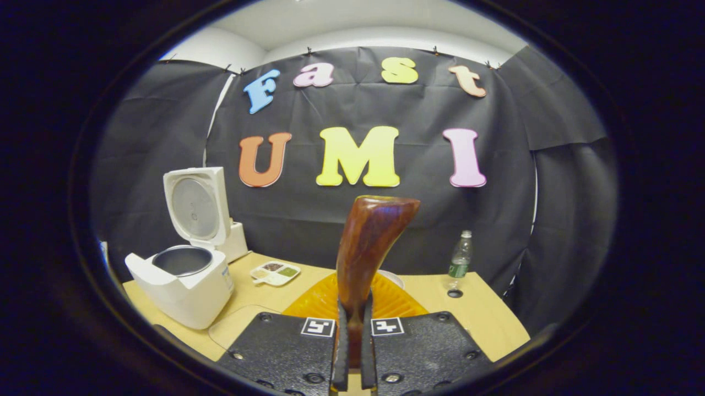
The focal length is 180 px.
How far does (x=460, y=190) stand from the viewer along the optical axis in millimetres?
650

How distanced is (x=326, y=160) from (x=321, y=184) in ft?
0.41

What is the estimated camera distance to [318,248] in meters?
0.76

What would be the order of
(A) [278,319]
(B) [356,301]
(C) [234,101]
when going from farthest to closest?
(C) [234,101] > (B) [356,301] > (A) [278,319]

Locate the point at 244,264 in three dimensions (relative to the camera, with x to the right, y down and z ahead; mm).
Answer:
(-458, 300, 594)

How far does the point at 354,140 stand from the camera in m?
0.75

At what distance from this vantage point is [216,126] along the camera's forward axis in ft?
2.26

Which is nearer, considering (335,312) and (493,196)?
(335,312)

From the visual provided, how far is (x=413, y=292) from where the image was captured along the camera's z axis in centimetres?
47.2

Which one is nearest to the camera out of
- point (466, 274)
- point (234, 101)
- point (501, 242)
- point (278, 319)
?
point (278, 319)

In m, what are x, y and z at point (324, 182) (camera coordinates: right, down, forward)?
(-0.128, -0.096, 0.757)

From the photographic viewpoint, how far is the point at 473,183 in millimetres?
629

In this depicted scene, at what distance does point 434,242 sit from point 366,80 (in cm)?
98.0

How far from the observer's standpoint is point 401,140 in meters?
0.72

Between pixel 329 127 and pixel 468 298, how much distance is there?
3.110 feet

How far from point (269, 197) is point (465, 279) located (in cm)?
92.1

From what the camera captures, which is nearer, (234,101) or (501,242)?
(501,242)

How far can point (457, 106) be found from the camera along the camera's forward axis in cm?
65.2

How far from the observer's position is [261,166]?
761 millimetres

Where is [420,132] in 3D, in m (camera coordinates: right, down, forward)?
(0.300, -0.354, 0.705)

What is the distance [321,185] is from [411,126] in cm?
51.2

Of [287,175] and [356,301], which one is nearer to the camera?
[356,301]

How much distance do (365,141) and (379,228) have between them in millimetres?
746
